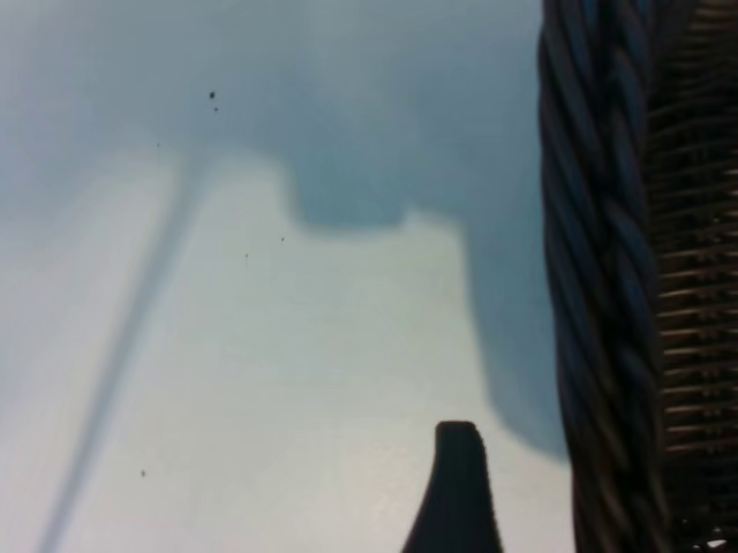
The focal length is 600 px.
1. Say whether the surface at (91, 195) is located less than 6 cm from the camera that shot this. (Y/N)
N.
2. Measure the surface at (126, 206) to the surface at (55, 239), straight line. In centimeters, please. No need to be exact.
About 2 cm.
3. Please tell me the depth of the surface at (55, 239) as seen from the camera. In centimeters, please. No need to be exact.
About 14 cm.
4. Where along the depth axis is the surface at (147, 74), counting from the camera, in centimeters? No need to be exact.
About 14 cm.
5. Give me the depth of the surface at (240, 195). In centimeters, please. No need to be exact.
About 14 cm.
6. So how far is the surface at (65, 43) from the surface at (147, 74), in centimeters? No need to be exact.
About 2 cm.
